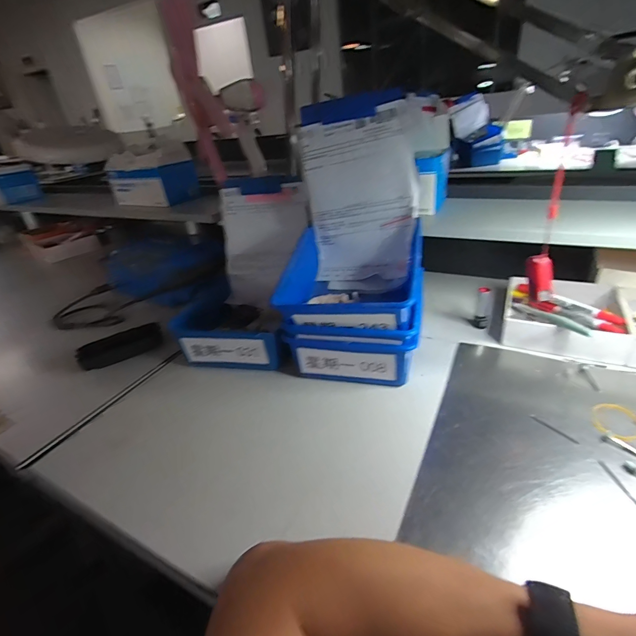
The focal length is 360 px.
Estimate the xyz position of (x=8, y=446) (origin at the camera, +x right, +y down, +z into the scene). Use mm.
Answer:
(-342, 141, 416)

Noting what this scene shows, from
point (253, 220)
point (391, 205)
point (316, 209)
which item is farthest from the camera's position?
point (253, 220)

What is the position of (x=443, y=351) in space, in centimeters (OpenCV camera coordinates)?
(16.5, 4.2, 47.2)

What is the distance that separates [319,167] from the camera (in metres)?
0.462

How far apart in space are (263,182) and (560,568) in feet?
1.815

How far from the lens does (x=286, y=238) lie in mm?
574

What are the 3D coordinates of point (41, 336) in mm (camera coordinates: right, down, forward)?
(-469, 29, 631)

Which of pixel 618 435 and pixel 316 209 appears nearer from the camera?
pixel 618 435

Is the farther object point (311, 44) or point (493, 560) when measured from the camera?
point (311, 44)

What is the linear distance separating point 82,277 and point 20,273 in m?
0.519

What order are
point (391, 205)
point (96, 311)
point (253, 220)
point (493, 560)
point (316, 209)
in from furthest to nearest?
point (96, 311) → point (253, 220) → point (316, 209) → point (391, 205) → point (493, 560)

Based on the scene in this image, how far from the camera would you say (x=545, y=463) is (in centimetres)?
32.3

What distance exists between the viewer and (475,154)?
1484mm

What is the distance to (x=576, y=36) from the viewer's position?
0.279 metres

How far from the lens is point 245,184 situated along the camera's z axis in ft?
1.868

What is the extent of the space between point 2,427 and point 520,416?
58.3 centimetres

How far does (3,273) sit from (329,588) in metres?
1.563

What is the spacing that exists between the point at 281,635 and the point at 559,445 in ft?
0.928

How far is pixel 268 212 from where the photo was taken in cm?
56.8

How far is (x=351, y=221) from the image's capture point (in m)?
0.477

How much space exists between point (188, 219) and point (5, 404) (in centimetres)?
46.5

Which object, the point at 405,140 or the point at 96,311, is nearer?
the point at 405,140

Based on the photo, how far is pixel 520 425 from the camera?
14.05 inches
